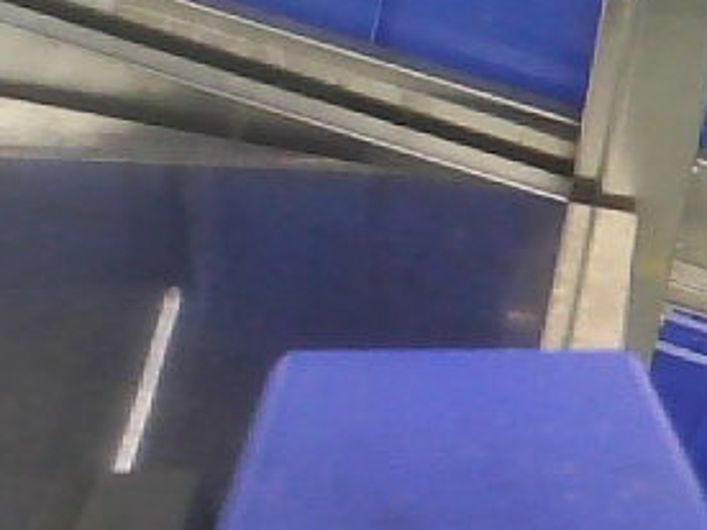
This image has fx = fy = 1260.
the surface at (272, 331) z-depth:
54.4 cm
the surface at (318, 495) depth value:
10.0 cm
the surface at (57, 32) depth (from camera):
72.7 cm
